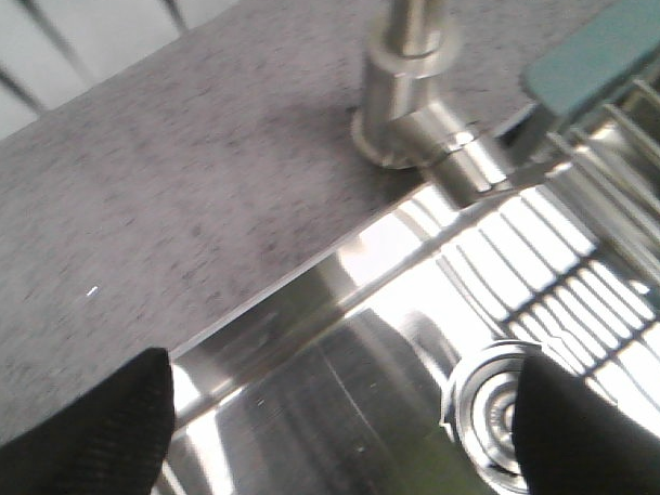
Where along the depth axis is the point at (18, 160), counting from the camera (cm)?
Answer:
31.5 cm, roughly.
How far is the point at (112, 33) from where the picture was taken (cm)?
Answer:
Close to 30.5 cm.
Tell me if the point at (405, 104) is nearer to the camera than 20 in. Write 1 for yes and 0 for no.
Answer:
1
